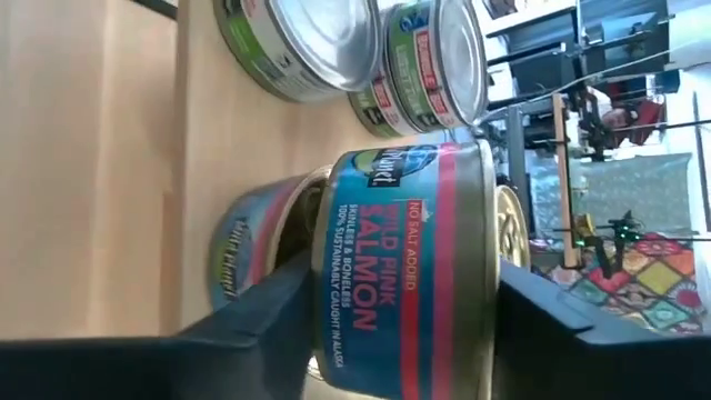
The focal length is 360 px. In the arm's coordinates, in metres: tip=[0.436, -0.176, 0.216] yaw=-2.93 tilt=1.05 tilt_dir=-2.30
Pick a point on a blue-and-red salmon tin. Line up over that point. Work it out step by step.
Blue-and-red salmon tin: at (406, 267)
Going straight down, the gripper lands at: (106, 263)
Gap right in the image ≈ -0.022 m (as if seen from straight overhead; perspective puts the point's pixel right of the landing spot)
Gap up in the image ≈ -0.001 m
Image right, in the arm's axes = (cos(yaw), sin(yaw)) = (cos(-2.93), sin(-2.93)) = (-0.978, -0.210)
Image up, in the arm's axes = (-sin(yaw), cos(yaw)) = (0.210, -0.978)
Move = gap right × image right + gap up × image up = -0.022 × (-0.978, -0.210) + (-0.001) × (0.210, -0.978) = (0.021, 0.006) m
Target = tip + move = (0.436, -0.176) + (0.021, 0.006) = (0.457, -0.170) m
Length of the move = √(0.021² + 0.006²) = 0.022 m
Lined up already (within 0.02 m)? 0.022 ≥ 0.02, so no
